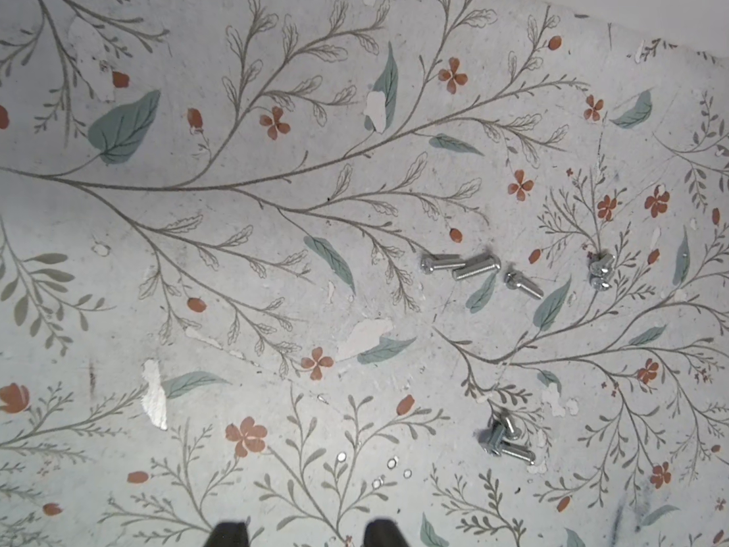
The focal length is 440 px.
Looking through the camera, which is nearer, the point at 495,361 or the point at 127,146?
the point at 127,146

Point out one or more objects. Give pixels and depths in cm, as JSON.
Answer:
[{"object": "desktop", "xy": [54, 283], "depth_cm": 16.2}]

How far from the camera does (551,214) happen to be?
0.806ft

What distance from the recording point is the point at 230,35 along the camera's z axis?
176mm

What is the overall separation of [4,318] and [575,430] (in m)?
0.29

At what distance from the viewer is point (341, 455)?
0.22m

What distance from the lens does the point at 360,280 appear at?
0.21 metres

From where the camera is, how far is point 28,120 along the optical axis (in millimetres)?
153

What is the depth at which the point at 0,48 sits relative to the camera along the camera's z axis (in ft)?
0.48

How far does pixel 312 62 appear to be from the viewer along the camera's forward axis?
0.19 meters

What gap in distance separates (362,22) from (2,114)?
144 millimetres

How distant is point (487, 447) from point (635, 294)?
12.1 centimetres

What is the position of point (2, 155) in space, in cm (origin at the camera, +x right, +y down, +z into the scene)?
(-13.3, -4.1, 15.1)

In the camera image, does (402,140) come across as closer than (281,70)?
No

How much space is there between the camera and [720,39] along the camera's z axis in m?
0.23

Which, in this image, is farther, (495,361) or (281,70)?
(495,361)

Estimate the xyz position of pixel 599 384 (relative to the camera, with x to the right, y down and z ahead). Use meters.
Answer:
(0.135, 0.061, 0.275)

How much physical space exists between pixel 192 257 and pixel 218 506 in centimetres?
11.0
